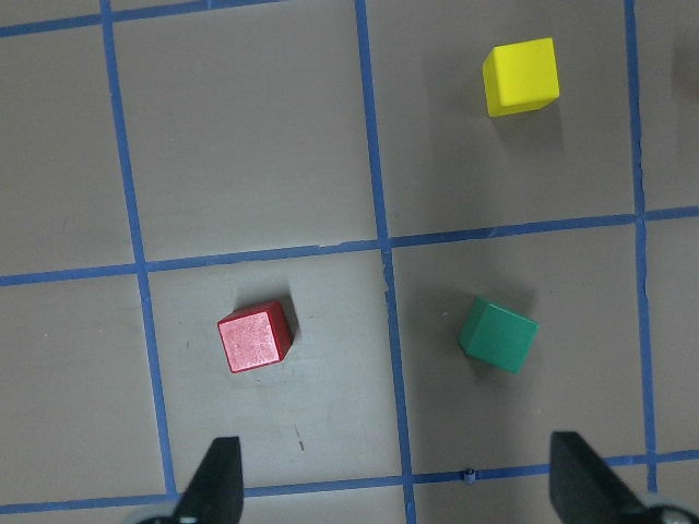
the camera and the spot at pixel column 33, row 226 more than 1100 mm apart?
Options: Yes | No
No
the camera and the spot at pixel column 26, row 374 more than 310 mm apart?
Options: No | Yes
Yes
the camera and the spot at pixel column 176, row 80 more than 1000 mm apart?
Options: No | Yes
No
the camera and the spot at pixel column 304, row 282 more than 960 mm apart?
Options: No | Yes
No
the camera and the spot at pixel column 202, row 246 more than 840 mm apart?
Options: Yes | No
No
the camera and the spot at pixel column 471, row 242 more than 1000 mm apart?
Options: No | Yes
No
What's the length of the vector from the spot at pixel column 304, row 282 to the spot at pixel column 202, row 246?
Options: 53 mm | 208 mm | 105 mm
105 mm
